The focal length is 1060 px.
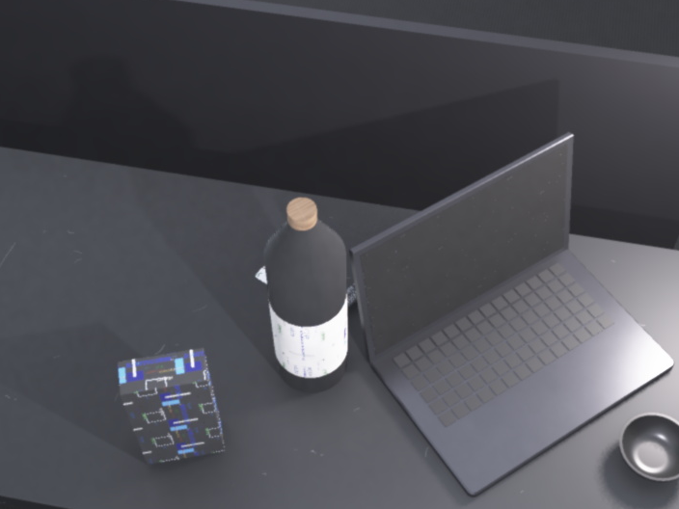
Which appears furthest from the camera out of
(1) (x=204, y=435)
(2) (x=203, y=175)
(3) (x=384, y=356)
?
(2) (x=203, y=175)

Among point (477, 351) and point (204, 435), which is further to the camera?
point (477, 351)

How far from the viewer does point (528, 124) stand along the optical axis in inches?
62.42

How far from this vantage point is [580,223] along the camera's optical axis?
174.8 centimetres

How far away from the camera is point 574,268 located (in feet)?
4.522

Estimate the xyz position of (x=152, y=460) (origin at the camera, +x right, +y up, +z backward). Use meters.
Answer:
(-0.218, -0.240, -1.233)

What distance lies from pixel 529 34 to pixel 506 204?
1.640 meters

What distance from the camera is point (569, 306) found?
1344 millimetres

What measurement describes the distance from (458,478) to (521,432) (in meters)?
0.096

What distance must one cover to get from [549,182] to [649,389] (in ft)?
0.925

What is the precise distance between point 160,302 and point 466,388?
40.9 cm

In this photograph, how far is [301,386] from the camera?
1.280 meters

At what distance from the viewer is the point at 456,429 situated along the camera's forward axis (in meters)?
1.248

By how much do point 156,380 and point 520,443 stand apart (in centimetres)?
43.3

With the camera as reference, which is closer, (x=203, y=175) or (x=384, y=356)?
(x=384, y=356)

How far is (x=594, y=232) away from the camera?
1.760 m

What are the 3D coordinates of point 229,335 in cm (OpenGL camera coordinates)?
(-14.0, -10.3, -134.0)

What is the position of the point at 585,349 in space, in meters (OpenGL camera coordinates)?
(0.306, -0.118, -1.308)

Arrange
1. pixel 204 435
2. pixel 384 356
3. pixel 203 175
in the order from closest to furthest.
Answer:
pixel 204 435
pixel 384 356
pixel 203 175

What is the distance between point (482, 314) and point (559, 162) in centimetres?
21.5

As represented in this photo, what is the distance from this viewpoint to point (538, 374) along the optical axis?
128.8cm

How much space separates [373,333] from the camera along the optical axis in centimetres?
126.9
